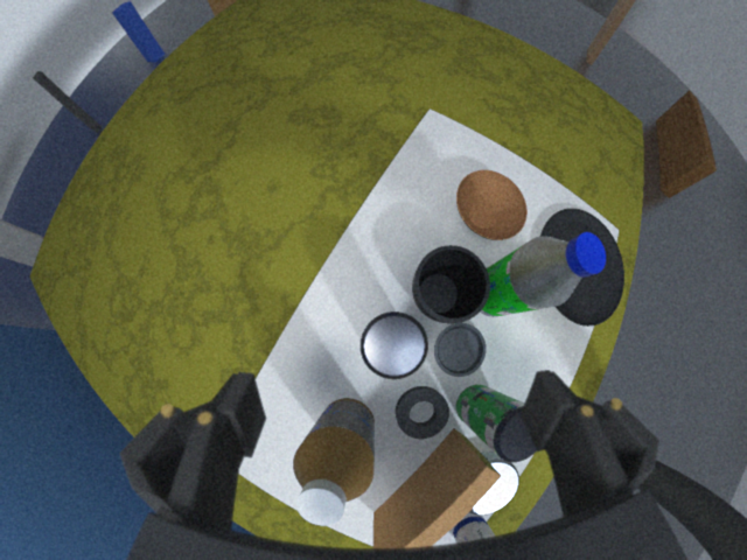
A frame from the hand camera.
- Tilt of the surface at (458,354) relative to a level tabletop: 0°
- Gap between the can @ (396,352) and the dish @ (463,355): 29 mm
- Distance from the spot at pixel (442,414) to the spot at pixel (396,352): 156 mm
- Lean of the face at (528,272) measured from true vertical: 25°
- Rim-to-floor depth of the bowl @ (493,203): 41 mm
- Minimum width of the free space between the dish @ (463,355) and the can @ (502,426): 15 mm
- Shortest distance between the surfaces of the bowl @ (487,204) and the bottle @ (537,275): 26 mm
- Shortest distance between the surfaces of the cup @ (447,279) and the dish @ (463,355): 10 mm
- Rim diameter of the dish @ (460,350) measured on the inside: 58 mm
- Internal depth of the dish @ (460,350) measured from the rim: 9 mm
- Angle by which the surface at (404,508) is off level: 90°
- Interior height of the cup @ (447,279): 73 mm
